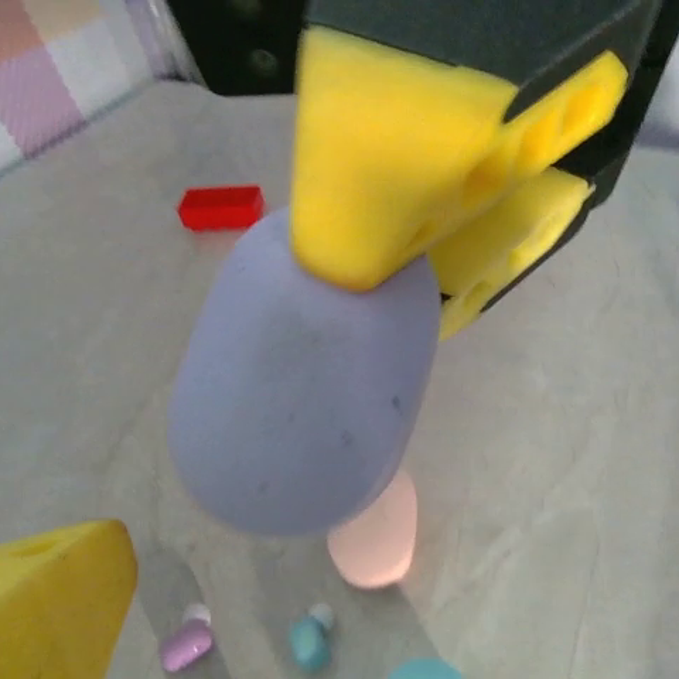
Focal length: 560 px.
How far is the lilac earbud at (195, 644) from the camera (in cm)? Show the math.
Actual span: about 1.6 cm
Edge pixels: (176, 632), (207, 653)
Span in the image = sqrt((207 - 176)^2 + (653 - 632)^2) = 37 px
Depth = focal length * actual span / span in the image = 560 * 1.6 / 37 = 24.2 cm
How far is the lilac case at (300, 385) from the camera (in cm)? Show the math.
Actual span: about 4.0 cm
Edge pixels: (249, 530), (335, 288)
Span in the image = sqrt((335 - 249)^2 + (530 - 288)^2) = 257 px
Depth = focal length * actual span / span in the image = 560 * 4.0 / 257 = 8.7 cm
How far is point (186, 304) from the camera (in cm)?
40.6
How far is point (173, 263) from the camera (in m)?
0.440
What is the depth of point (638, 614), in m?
0.247
